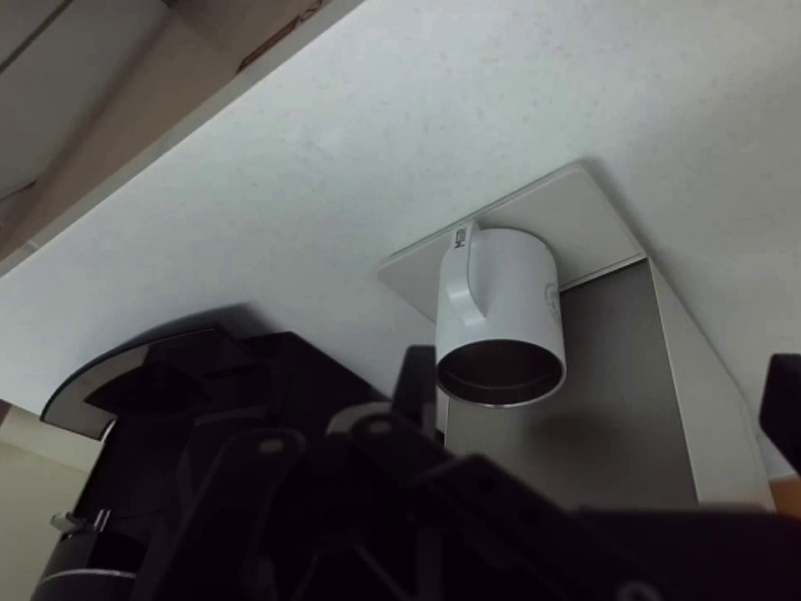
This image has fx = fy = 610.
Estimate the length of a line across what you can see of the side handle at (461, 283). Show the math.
Actual span ≈ 6.2 cm
Endpoints: (457, 228), (465, 324)
Span in the image = √((465 − 457)² + (324 − 228)²) = 96 px
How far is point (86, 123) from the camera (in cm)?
85.3
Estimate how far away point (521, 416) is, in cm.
43.4
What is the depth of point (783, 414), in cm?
15.0
